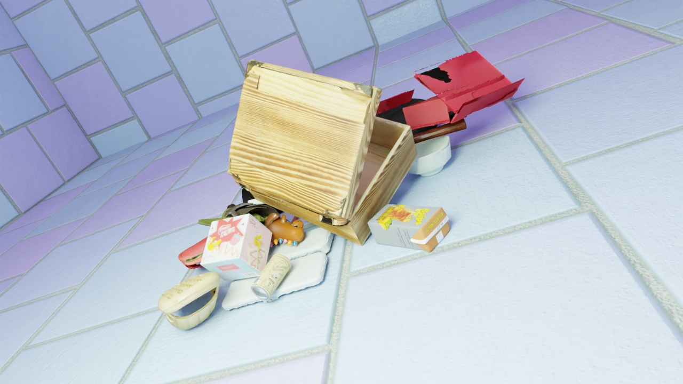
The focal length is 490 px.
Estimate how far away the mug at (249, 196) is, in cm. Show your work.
Edge pixels: (241, 188), (282, 212)
Actual span across the view ≈ 11.5 cm
Span in pixels = √((282 − 241)² + (212 − 188)²) = 48 px
Distance = focal length × actual span ÷ span in pixels = 490 × 11.5 ÷ 48 = 117.4 cm
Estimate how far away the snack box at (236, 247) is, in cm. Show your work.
Edge pixels: (204, 248), (270, 248)
Actual span across the view ≈ 12.3 cm
Span in pixels = 270 − 204 = 66 px
Distance = focal length × actual span ÷ span in pixels = 490 × 12.3 ÷ 66 = 91.3 cm
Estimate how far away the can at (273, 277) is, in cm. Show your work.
Edge pixels: (286, 256), (257, 296)
Actual span across the view ≈ 8.6 cm
Span in pixels = √((286 − 257)² + (296 − 256)²) = 49 px
Distance = focal length × actual span ÷ span in pixels = 490 × 8.6 ÷ 49 = 86.0 cm
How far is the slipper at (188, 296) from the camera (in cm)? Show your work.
Edge pixels: (160, 311), (219, 277)
Actual span across the view ≈ 12.5 cm
Span in pixels = √((219 − 160)² + (311 − 277)²) = 68 px
Distance = focal length × actual span ÷ span in pixels = 490 × 12.5 ÷ 68 = 90.1 cm
